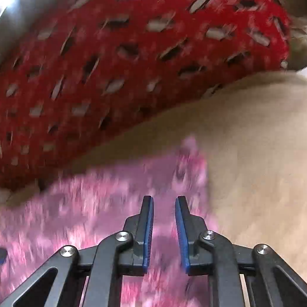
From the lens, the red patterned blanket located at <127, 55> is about 26.9 cm away.
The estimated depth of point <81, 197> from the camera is 21.8 cm.
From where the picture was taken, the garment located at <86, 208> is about 20.0 cm away.
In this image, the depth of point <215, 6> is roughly 20.6 cm.
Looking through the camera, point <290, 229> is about 9.9 cm away.
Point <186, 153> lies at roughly 18.7 cm from the camera.
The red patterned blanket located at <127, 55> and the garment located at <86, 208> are 24.1 cm apart.
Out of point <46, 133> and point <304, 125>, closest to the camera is point <304, 125>.
